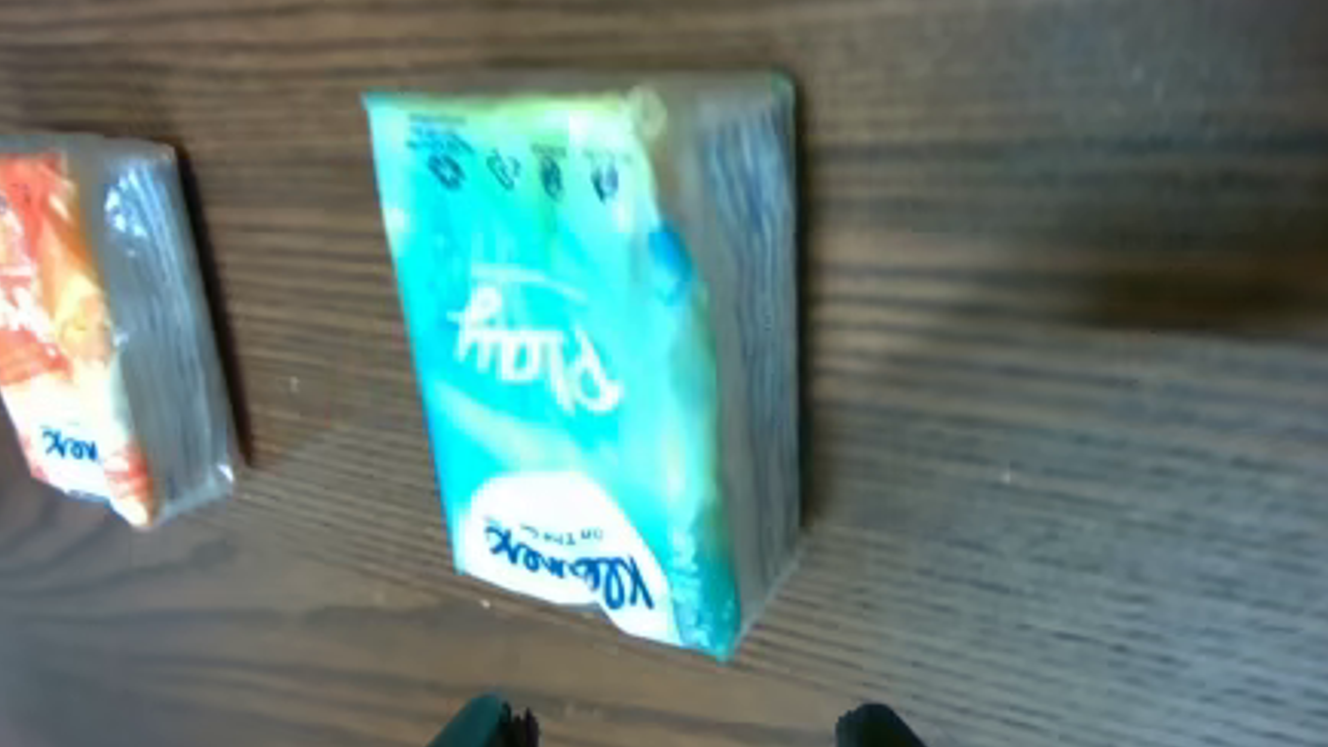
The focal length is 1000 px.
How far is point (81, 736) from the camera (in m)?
0.338
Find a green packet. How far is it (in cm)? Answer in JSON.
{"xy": [589, 194], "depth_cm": 11.3}
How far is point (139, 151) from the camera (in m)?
0.186
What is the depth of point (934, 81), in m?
0.117
